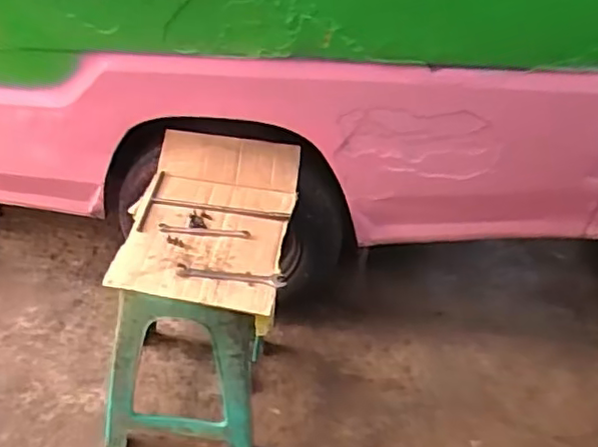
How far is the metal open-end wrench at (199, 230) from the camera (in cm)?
126.3
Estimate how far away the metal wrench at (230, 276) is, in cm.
116.3
